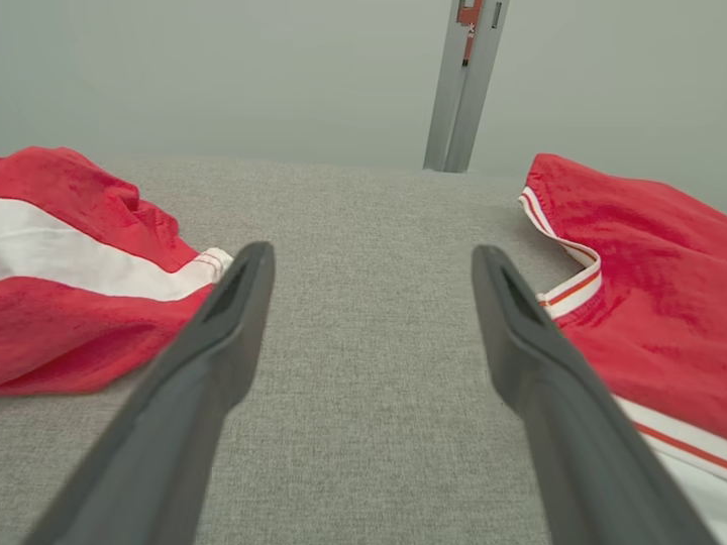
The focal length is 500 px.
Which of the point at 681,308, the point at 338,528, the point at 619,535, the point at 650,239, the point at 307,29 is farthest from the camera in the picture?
the point at 307,29

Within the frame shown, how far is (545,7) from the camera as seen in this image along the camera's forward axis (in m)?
0.662

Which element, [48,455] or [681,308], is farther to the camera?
[681,308]

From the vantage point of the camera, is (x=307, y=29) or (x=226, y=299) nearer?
(x=226, y=299)

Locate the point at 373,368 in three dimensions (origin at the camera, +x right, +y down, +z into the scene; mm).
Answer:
(5, 49, 256)

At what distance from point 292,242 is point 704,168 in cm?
81.1

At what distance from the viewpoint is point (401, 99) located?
2.376 feet

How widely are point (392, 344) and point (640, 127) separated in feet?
2.351

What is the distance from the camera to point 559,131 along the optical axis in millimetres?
769

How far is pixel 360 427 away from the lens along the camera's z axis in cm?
23.0

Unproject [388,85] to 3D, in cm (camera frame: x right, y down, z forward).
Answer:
(3.7, -27.7, 71.0)

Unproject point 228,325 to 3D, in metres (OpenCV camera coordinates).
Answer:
(-0.022, 0.009, 0.082)

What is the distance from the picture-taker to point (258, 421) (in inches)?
8.90

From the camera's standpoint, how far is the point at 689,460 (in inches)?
8.41

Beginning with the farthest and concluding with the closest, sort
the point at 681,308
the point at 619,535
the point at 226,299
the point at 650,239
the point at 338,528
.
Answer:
the point at 650,239 → the point at 681,308 → the point at 338,528 → the point at 226,299 → the point at 619,535

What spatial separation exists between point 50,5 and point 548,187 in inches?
26.65

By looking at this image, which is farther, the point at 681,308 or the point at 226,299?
the point at 681,308

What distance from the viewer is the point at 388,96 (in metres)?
0.721

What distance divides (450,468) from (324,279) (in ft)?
0.443

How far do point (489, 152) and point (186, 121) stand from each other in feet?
1.559

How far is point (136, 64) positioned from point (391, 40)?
1.187 ft

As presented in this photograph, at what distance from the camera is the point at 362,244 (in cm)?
34.2

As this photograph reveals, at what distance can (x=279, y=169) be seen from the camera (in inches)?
17.60
